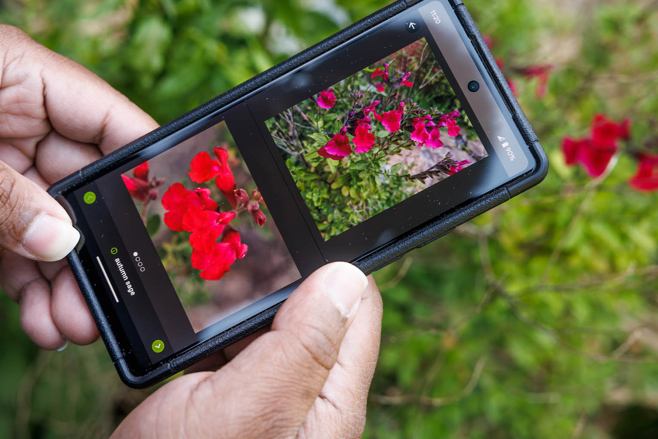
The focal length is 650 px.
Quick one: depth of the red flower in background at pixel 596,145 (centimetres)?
26.1 cm

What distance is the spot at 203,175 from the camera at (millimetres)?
224 mm

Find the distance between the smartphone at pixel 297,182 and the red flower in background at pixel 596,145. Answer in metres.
0.124 m

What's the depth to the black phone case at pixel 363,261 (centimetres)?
21.4 cm

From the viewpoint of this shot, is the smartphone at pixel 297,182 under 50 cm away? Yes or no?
yes

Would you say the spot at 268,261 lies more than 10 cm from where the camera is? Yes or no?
yes

